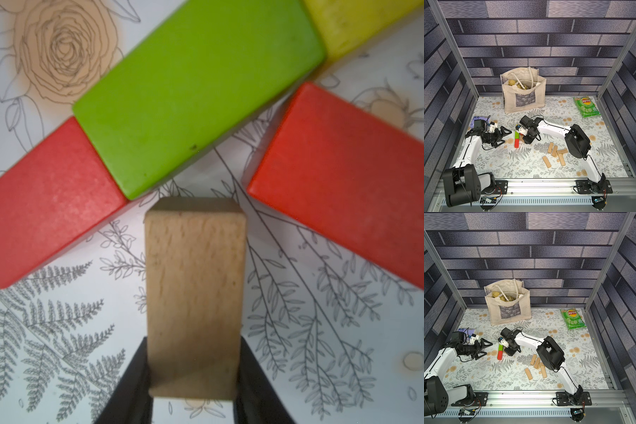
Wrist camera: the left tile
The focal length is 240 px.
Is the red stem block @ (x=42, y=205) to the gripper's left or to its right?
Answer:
left
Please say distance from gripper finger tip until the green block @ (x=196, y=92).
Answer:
about 8.7 centimeters
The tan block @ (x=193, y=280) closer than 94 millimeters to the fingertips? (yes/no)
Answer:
yes
